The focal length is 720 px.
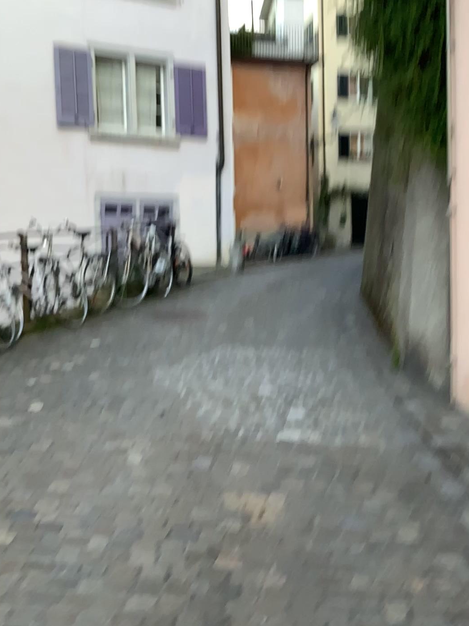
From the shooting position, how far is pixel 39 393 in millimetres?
4884

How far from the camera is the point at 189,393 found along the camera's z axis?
490 cm

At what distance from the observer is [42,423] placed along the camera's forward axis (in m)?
4.24

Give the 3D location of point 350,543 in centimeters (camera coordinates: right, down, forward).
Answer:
(45, 90, 285)

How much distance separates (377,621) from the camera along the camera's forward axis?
2341mm

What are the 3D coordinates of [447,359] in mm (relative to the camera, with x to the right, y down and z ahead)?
(1338, 290, 4536)

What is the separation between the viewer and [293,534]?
9.60ft

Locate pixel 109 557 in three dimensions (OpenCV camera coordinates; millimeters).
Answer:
(-463, 902, 2683)

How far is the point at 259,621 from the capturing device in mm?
2320

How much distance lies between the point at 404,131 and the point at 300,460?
2.32m

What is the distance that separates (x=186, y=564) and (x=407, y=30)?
364 centimetres

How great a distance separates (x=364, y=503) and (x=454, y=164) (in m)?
2.11

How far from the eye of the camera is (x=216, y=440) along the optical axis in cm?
401

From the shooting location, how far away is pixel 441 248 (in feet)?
15.4

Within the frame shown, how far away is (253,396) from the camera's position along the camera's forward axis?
4824 mm
